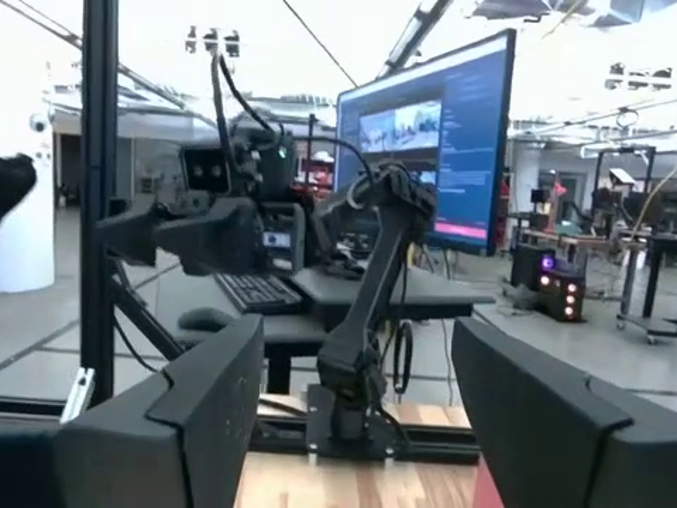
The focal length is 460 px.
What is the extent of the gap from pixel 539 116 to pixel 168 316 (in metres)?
5.158

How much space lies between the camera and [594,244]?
192.84 inches

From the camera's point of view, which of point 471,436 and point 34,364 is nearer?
point 471,436

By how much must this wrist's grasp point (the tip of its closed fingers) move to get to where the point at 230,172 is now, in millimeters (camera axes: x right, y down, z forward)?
(-94, -85, 262)

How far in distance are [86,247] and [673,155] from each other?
610.4 cm

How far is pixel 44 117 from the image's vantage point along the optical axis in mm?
3580

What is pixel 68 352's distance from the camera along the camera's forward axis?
2845mm

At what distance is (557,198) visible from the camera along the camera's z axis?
17.306 ft

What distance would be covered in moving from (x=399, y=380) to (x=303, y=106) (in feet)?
13.631

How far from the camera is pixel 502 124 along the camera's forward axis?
34.17 inches

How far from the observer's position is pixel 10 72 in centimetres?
341.3

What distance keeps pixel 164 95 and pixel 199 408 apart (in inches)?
212.20

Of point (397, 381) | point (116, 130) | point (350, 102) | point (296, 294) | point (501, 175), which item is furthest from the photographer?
point (397, 381)

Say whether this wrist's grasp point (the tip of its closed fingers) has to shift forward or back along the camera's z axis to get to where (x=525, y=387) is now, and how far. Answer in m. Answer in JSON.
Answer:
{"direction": "back", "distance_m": 0.032}

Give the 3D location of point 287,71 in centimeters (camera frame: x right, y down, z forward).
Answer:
(-56.7, -198.6, 496.2)

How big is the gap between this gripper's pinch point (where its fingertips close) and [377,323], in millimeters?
555

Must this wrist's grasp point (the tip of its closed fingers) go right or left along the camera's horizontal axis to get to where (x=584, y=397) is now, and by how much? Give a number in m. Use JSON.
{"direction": "right", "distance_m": 0.031}

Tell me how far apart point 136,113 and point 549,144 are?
4.556 metres

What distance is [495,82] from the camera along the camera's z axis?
0.878 meters

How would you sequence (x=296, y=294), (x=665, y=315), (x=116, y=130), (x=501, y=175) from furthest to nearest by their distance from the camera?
(x=665, y=315) → (x=296, y=294) → (x=501, y=175) → (x=116, y=130)

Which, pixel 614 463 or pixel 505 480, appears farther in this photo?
pixel 505 480

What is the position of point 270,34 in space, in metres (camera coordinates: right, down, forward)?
(-0.731, -2.322, 4.816)

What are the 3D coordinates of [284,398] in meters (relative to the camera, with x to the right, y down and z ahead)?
(-0.097, 0.254, 0.802)

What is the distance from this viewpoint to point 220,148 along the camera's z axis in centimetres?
37.2

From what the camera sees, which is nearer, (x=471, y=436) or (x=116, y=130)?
(x=116, y=130)

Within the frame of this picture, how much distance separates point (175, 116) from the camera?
193.95 inches

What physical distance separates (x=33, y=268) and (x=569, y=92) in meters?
5.626
